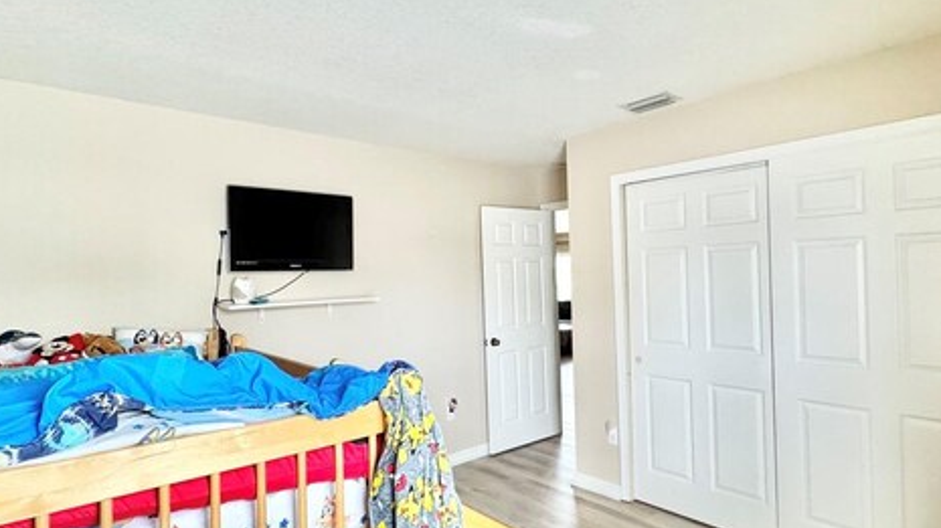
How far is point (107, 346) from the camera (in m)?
2.066
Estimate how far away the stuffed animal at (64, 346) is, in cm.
201.0
